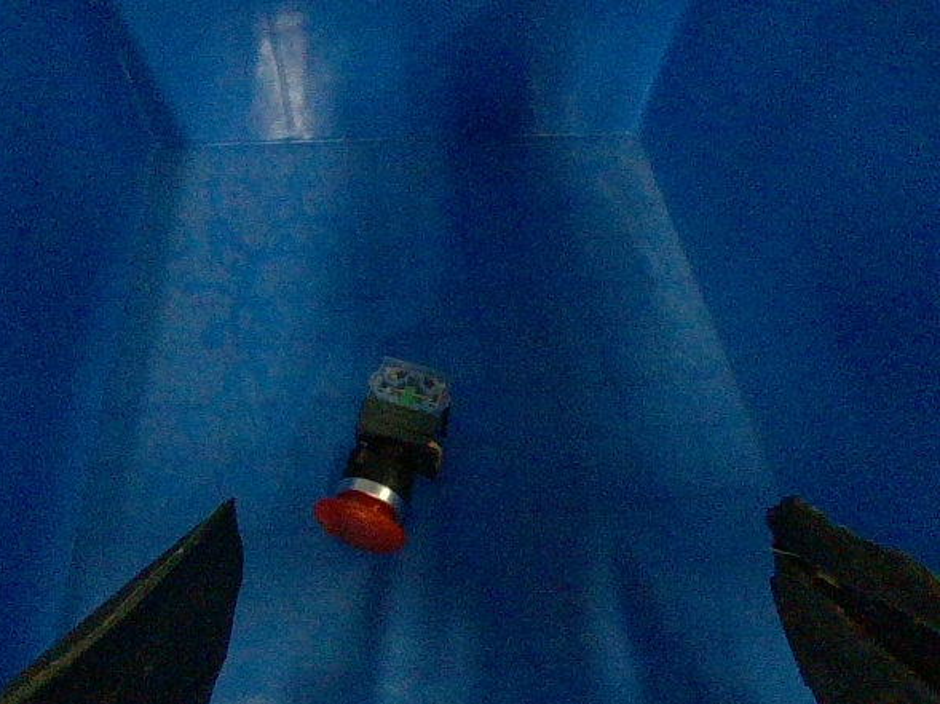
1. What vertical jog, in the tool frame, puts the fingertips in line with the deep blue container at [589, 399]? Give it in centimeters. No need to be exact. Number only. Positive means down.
9
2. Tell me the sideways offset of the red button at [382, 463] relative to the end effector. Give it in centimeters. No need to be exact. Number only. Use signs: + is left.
3
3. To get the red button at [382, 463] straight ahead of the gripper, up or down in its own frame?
down
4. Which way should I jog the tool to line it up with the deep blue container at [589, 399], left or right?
right
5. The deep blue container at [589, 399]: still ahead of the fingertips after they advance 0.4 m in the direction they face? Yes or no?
No.
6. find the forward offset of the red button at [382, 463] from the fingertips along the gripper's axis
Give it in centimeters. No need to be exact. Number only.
13
